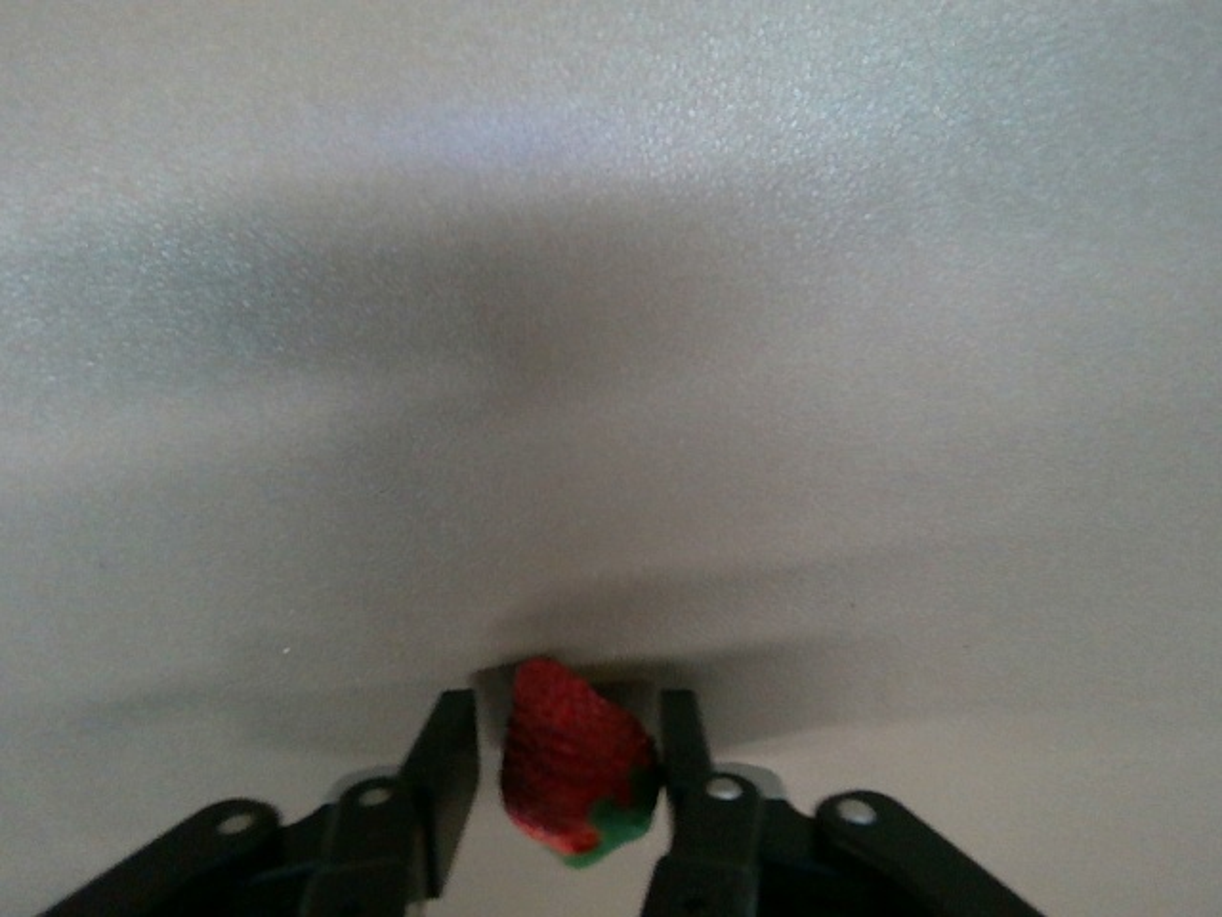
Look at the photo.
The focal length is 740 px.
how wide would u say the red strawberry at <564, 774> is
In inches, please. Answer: ~1.3 inches
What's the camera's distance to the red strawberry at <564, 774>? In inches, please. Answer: ~5.3 inches
